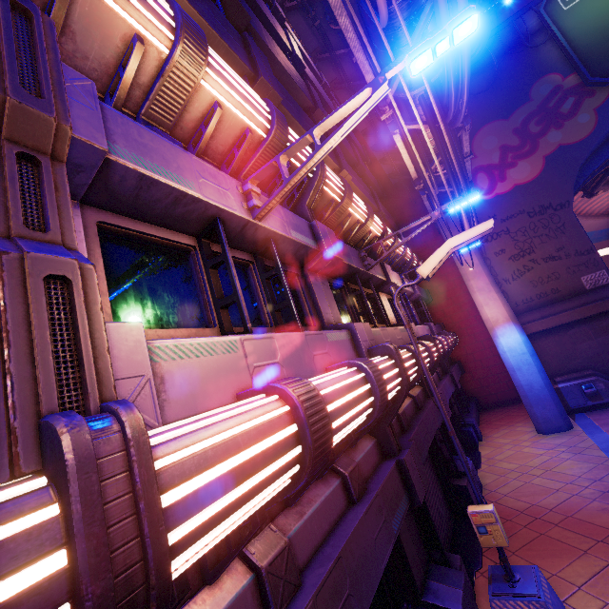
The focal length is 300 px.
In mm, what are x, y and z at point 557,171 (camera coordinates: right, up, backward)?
(12439, 6536, -14992)

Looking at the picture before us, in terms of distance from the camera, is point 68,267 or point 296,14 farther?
point 296,14

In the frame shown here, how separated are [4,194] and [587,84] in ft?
71.3

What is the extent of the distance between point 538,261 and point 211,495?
60.6 ft

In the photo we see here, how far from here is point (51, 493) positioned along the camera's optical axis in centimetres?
116

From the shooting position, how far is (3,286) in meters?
1.37

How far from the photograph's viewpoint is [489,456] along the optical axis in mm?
11398

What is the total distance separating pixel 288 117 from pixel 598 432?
14341 millimetres

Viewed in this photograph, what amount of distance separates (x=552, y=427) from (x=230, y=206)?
14115 millimetres

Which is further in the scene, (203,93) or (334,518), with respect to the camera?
(203,93)

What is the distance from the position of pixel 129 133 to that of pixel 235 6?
8.25m

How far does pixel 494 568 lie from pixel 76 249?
22.9 ft

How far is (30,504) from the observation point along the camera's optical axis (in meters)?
1.10

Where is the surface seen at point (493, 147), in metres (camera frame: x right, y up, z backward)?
(10.18, 8.49, -16.41)

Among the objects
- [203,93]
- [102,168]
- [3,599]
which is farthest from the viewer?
[203,93]

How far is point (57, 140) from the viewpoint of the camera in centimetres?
195

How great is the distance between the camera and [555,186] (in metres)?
15.0

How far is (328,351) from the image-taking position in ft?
15.4

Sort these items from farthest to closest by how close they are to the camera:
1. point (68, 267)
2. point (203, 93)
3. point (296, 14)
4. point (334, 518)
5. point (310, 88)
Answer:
1. point (310, 88)
2. point (296, 14)
3. point (203, 93)
4. point (334, 518)
5. point (68, 267)

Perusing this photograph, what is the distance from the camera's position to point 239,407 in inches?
84.7

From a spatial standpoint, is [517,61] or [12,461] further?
[517,61]

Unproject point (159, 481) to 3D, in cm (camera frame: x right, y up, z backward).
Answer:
(-69, -84, -145)

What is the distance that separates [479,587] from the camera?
5.88m
